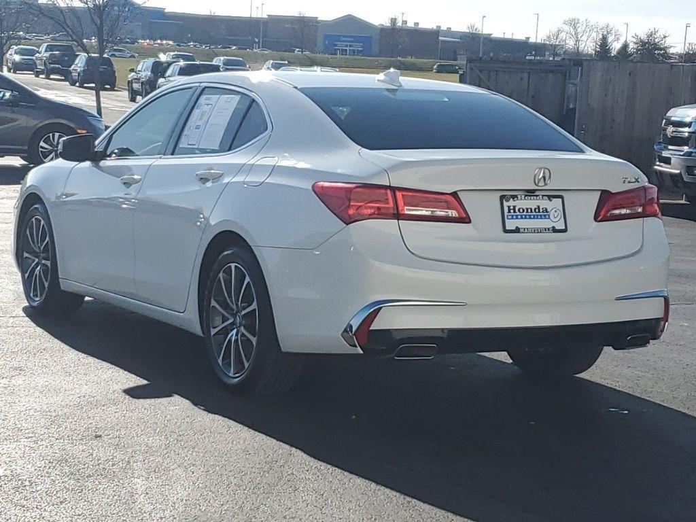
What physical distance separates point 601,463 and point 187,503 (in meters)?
1.75

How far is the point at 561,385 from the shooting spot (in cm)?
639

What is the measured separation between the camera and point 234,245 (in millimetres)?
5832

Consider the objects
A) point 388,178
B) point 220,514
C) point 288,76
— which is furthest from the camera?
point 288,76

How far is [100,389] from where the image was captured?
602 cm

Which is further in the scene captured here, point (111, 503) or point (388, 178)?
point (388, 178)

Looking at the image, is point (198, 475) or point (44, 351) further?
point (44, 351)

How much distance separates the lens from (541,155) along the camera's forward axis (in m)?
5.42

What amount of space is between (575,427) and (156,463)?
6.42ft

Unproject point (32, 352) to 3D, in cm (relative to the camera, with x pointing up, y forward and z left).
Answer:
(-52, 680, 180)

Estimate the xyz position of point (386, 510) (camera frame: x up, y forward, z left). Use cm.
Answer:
(-90, 431, -14)

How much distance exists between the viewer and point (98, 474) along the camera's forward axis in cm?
465

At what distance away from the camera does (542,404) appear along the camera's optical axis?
19.5ft

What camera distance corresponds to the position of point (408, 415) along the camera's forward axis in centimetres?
563

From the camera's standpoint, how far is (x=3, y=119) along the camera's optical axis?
18.6 meters

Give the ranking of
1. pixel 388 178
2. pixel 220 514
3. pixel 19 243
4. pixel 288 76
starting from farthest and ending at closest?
1. pixel 19 243
2. pixel 288 76
3. pixel 388 178
4. pixel 220 514

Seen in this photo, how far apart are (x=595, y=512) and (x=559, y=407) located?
158 centimetres

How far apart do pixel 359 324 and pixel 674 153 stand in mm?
12364

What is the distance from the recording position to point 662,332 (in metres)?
5.64

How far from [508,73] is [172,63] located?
2574 cm

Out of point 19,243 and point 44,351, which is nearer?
point 44,351

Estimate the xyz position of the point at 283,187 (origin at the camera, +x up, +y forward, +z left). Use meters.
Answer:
(0.34, 5.51, 0.30)

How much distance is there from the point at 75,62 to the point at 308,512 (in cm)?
6090
